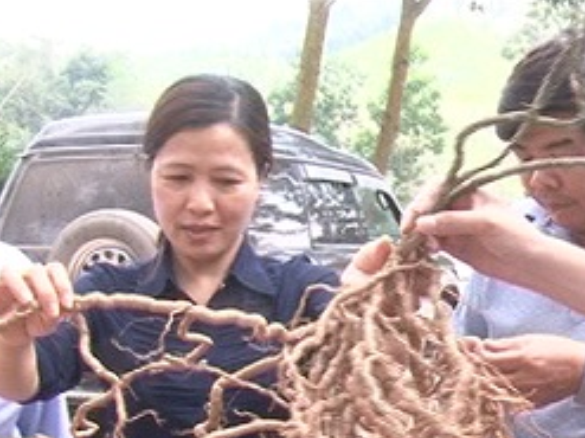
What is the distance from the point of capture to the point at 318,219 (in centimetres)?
673

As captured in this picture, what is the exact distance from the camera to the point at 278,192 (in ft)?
21.5

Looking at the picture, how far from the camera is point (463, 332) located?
1974 millimetres

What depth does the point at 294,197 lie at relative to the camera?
6.58 meters

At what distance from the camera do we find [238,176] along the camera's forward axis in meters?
1.91

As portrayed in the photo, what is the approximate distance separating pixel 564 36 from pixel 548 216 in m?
0.38

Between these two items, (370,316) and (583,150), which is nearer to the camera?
(370,316)

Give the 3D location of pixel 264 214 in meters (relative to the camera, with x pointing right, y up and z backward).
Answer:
(-0.14, 0.02, -6.37)

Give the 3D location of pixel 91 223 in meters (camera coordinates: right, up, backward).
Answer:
(-0.88, -0.02, -5.71)

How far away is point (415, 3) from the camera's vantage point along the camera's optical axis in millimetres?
10787

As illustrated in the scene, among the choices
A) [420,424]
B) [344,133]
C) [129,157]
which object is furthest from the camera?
[344,133]

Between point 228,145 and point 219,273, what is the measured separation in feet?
0.66

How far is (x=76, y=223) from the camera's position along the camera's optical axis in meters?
5.75

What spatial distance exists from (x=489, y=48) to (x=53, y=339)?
5154cm

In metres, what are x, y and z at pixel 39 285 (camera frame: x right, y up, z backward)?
(-0.29, -0.08, -1.50)

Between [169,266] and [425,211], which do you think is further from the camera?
[169,266]

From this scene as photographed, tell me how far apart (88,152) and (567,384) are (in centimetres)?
532

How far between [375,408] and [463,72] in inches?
1928

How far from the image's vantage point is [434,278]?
4.92 feet

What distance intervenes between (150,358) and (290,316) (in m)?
0.25

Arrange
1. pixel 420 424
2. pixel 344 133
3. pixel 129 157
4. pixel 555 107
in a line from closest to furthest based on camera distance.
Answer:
1. pixel 420 424
2. pixel 555 107
3. pixel 129 157
4. pixel 344 133

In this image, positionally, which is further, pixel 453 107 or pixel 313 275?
pixel 453 107

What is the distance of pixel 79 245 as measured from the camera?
225 inches
